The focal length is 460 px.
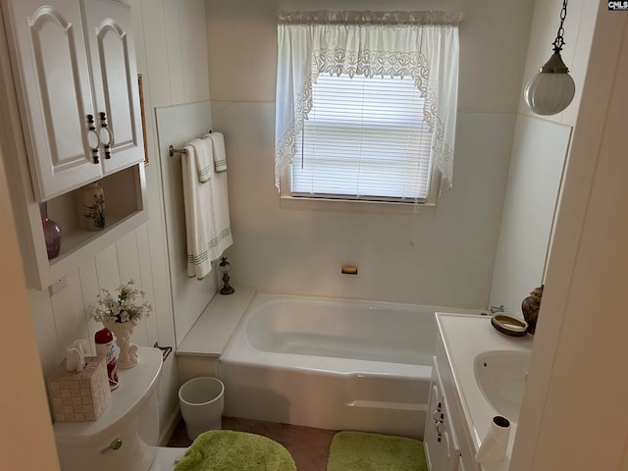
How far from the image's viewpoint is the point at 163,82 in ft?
7.25

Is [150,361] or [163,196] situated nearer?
[150,361]

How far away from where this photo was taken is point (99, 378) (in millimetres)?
1448

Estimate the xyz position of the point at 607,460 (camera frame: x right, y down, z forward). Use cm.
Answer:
(35, 27, 54)

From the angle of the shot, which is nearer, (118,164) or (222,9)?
(118,164)

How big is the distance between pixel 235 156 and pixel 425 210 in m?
1.28

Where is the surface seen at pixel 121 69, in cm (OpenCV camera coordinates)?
(-61, -52, 144)

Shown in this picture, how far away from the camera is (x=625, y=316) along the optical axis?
510 millimetres

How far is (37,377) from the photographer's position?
0.56 m

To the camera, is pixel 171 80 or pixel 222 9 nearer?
pixel 171 80

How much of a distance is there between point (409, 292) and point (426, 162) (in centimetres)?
91

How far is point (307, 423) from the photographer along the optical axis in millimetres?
2562

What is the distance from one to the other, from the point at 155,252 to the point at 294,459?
1264mm

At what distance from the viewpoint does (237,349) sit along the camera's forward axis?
8.52ft

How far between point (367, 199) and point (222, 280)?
3.84 ft

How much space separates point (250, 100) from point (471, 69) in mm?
1334

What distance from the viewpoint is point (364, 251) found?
122 inches

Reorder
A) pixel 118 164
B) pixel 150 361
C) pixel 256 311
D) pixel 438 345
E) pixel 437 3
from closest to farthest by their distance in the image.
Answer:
pixel 118 164 → pixel 150 361 → pixel 438 345 → pixel 437 3 → pixel 256 311

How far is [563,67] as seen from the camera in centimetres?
162

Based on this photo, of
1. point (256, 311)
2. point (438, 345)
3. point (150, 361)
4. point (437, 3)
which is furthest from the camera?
point (256, 311)

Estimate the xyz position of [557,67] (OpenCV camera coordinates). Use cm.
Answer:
(86, -59, 162)

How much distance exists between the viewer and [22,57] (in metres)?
1.00

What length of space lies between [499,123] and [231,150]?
1677 millimetres
